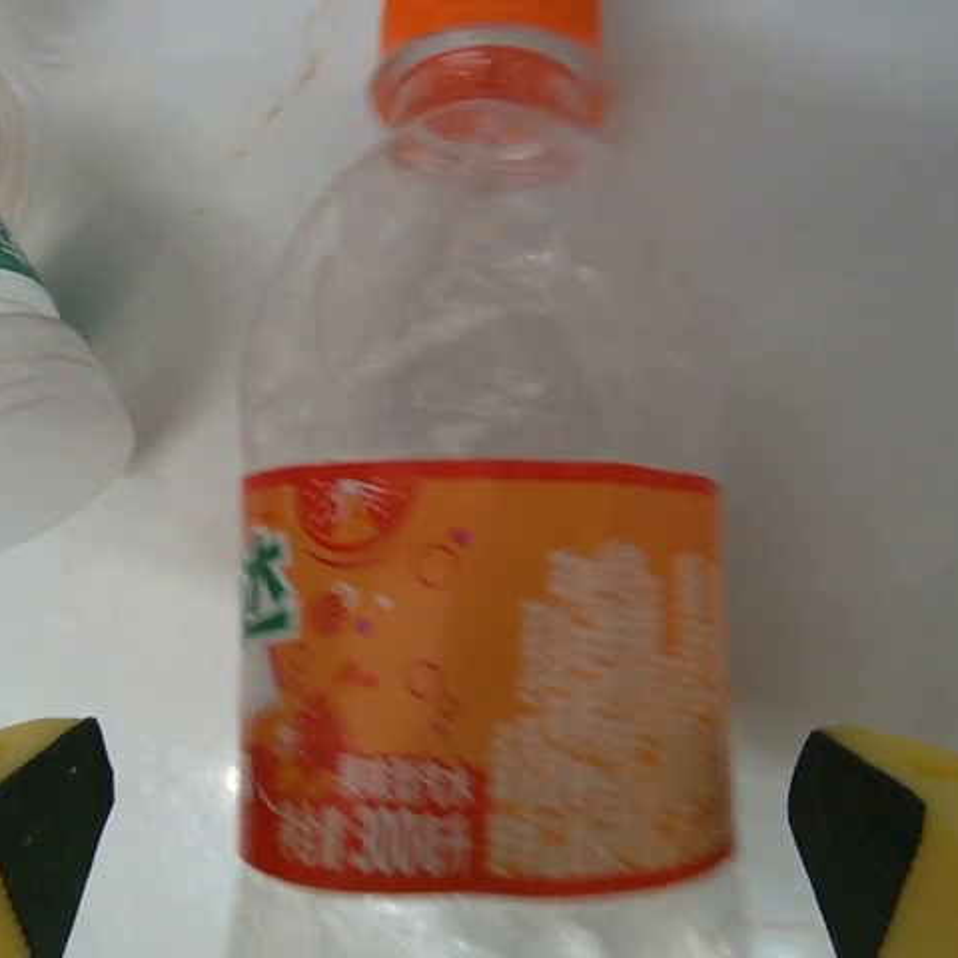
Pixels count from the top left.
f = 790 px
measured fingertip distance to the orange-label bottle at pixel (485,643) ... 2.7 centimetres
